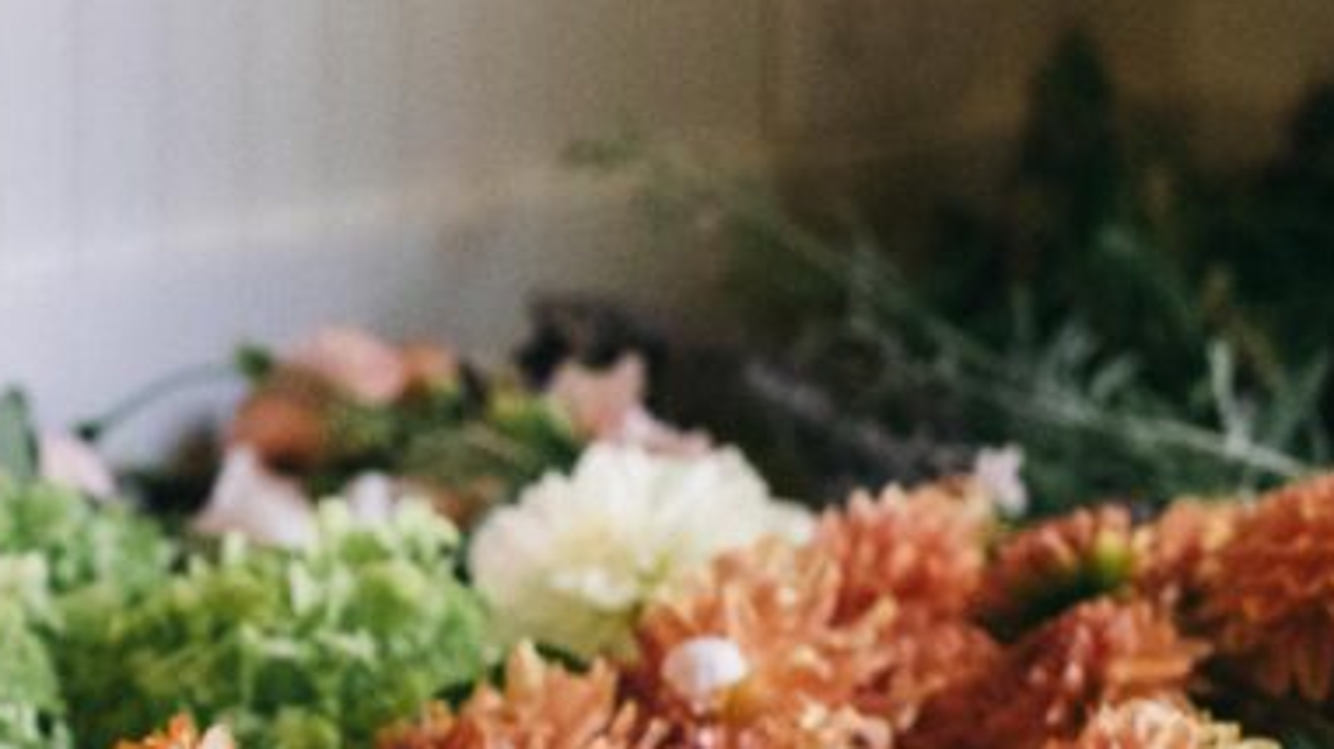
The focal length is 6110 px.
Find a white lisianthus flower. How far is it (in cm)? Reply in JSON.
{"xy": [617, 540], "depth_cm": 157.6}
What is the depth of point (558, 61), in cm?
204.3
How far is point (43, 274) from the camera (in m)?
1.860
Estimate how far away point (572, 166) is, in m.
2.042
